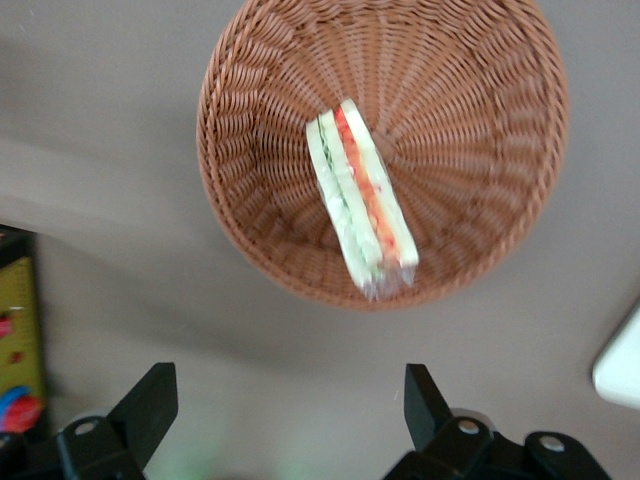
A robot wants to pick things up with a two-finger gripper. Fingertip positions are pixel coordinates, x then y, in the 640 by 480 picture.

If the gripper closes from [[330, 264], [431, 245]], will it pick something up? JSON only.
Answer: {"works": true}

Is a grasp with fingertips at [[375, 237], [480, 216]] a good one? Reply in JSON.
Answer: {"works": false, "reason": "finger_hits_object"}

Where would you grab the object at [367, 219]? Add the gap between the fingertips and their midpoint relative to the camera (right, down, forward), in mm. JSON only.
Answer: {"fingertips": [[331, 273], [431, 211]], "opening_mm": 90, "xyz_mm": [43, -1, 296]}

